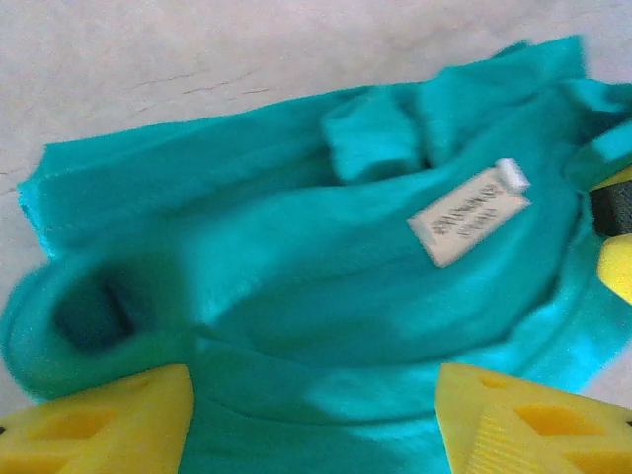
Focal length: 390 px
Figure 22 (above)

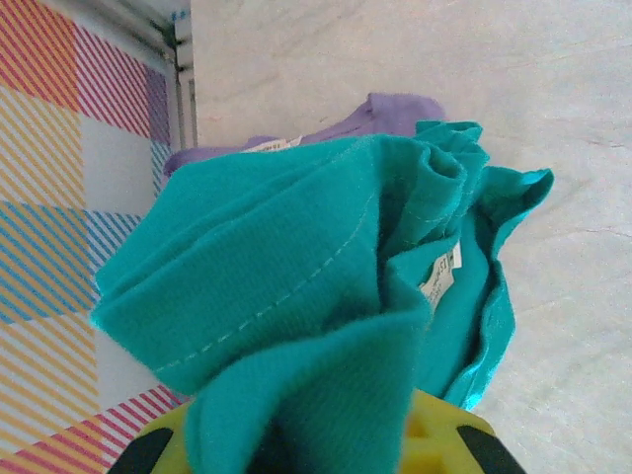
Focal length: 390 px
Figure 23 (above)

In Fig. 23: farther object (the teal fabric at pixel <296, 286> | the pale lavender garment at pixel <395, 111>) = pale lavender garment
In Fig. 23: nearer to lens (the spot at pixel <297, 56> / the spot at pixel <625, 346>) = spot at pixel <625, 346>
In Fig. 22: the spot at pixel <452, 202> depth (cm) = 11.4
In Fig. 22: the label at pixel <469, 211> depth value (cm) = 11.5
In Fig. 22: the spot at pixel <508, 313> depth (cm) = 12.0
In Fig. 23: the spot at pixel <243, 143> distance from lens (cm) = 36.5
